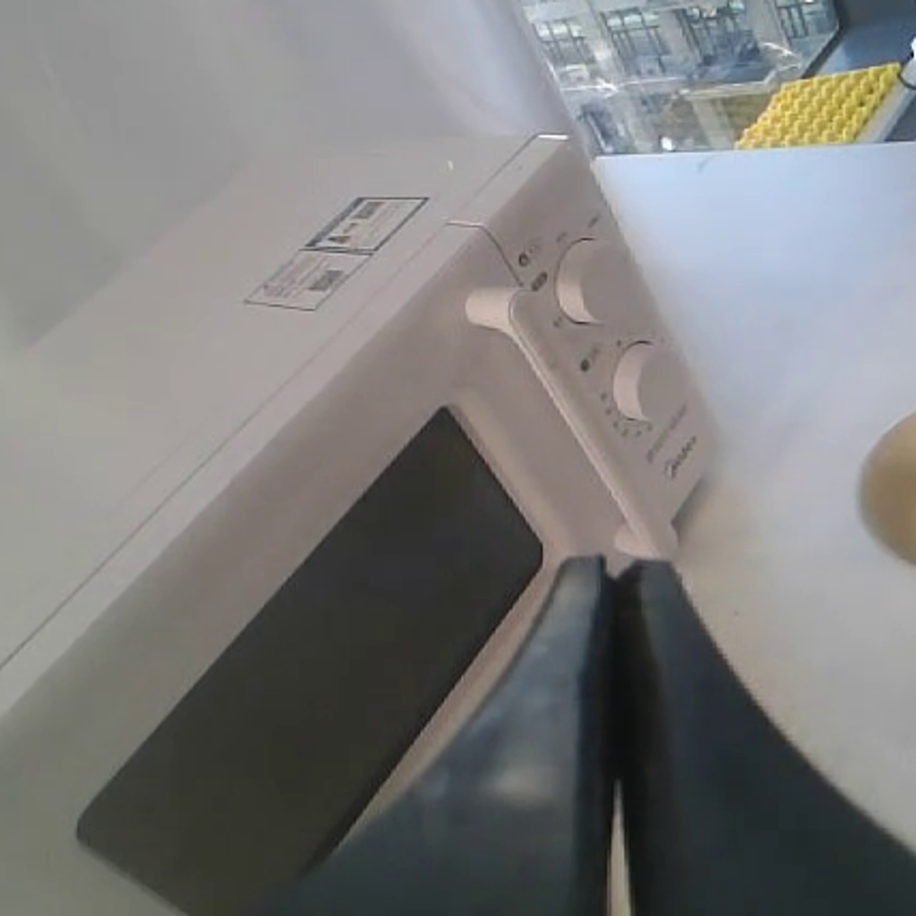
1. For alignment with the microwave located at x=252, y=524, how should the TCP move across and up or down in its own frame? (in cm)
You'd move 14.5cm to the left and 14.5cm down.
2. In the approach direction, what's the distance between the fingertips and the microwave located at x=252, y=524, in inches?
Estimated 11.0in.
